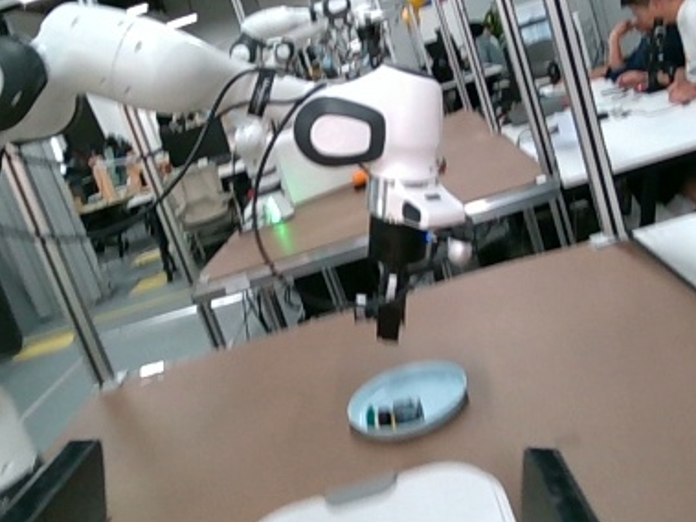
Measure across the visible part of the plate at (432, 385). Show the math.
Actual span ≈ 17.7 cm
Opposite edges: (350, 417), (464, 384)
Apparent span = sqrt((464 - 350)^2 + (417 - 384)^2) = 119 px
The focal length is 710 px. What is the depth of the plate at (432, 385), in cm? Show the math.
Distance = focal length * actual span / apparent span = 710 * 17.7 / 119 = 105.6 cm
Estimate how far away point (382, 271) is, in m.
0.810
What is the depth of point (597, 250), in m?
1.439
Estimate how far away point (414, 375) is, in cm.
110.2
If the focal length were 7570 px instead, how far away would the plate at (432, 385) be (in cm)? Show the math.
Distance = focal length * actual span / apparent span = 7570 * 17.7 / 119 = 1126.0 cm
